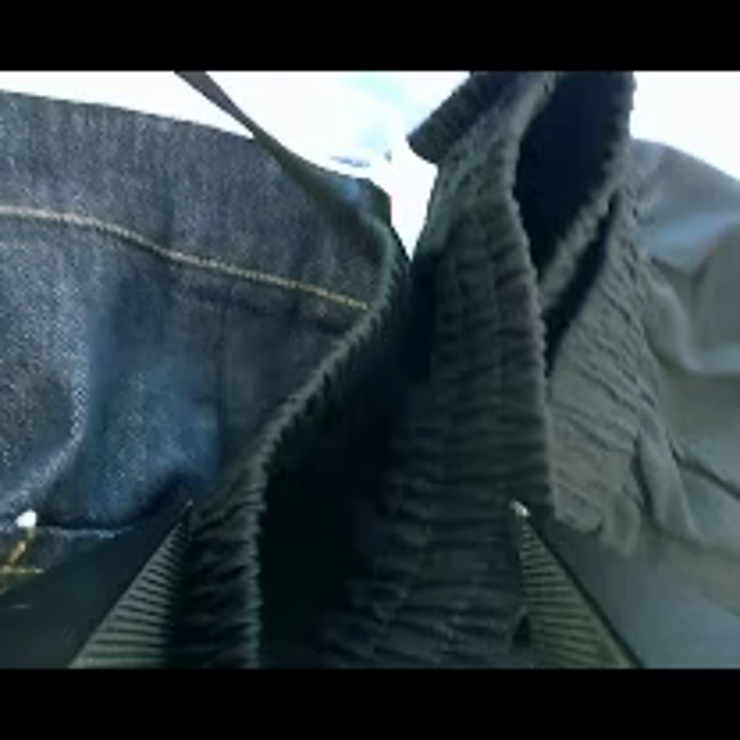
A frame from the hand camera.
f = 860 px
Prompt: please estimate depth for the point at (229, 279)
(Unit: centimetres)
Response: 22.0 centimetres

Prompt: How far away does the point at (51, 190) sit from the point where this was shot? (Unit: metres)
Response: 0.199 metres

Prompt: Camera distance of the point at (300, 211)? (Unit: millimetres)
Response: 228 millimetres

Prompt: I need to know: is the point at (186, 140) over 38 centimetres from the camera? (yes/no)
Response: no

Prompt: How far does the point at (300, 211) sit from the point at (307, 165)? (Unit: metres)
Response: 0.012 metres

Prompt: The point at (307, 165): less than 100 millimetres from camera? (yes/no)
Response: no

